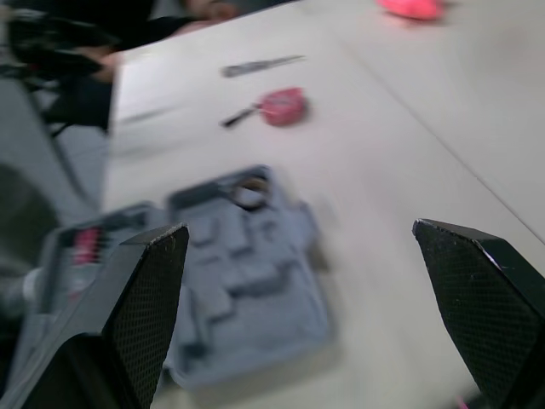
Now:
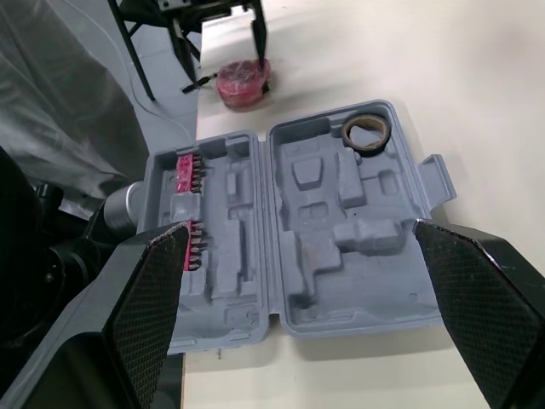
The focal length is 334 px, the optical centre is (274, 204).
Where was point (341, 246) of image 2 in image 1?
[232, 293]
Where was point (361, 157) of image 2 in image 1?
[249, 213]
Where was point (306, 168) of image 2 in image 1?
[201, 228]
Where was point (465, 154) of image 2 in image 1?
[335, 202]
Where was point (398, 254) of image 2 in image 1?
[282, 292]
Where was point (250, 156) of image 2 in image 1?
[149, 224]
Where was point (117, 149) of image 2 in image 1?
[30, 244]
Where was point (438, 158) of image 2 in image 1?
[309, 206]
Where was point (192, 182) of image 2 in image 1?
[93, 254]
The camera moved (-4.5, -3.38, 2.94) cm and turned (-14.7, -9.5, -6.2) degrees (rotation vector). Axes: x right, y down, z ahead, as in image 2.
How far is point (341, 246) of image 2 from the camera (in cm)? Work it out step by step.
Match in image 1: (232, 293)
Lens distortion: small
Corrected for the turn = (232, 293) rotated by (14.7, 9.5, 6.2) degrees = (284, 203)
Shift in x = 284 - 341 = -57 px
Pixels from centre = 284 - 274 = 10 px
Depth = (focal length · move right - pixels from centre · move ahead) / shift = (334 · (-4.5) - 10 · 2.94) / (-57) = (-1503 - 29.4) / (-57) = -1532.4 / (-57) = 26.9 cm
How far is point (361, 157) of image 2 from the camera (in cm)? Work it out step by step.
Match in image 1: (249, 213)
Lens distortion: small
Corrected for the turn = (249, 213) rotated by (14.7, 9.5, 6.2) degrees = (309, 126)
Shift in x = 309 - 361 = -52 px
Pixels from centre = 309 - 274 = 35 px
Depth = (focal length · move right - pixels from centre · move ahead) / shift = (334 · (-4.5) - 35 · 2.94) / (-52) = (-1503 - 102.9) / (-52) = -1605.9 / (-52) = 30.9 cm
